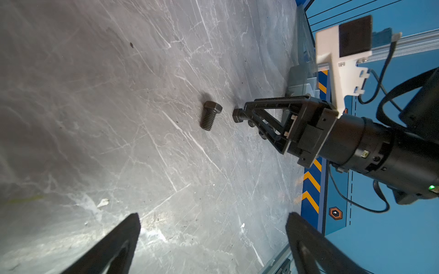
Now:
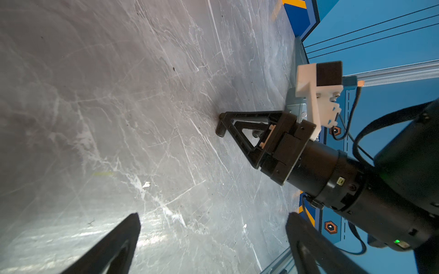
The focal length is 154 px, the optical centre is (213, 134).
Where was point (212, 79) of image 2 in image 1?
[191, 59]
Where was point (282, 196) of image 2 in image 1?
[284, 186]
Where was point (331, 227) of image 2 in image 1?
[336, 213]
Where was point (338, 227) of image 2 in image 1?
[343, 213]
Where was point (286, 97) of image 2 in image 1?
[288, 78]
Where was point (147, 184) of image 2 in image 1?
[105, 202]
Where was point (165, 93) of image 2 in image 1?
[121, 79]
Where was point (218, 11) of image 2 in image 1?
out of view
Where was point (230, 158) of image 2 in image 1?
[221, 154]
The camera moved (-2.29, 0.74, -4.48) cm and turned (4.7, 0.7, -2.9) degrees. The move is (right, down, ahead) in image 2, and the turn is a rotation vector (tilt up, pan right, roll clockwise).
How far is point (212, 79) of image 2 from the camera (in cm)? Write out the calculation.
In image 1: (191, 59)
Lens distortion: small, but non-square pixels can throw off triangulation
Depth by eye ≈ 23.7 cm
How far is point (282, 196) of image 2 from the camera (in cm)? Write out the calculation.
In image 1: (284, 186)
Lens distortion: small
Corrected for the turn = (284, 186) rotated by (-4.7, -0.7, 2.9) degrees = (281, 204)
Parallax in y = 204 − 196 = 8 px, too small to triangulate
Depth by eye ≈ 49.3 cm
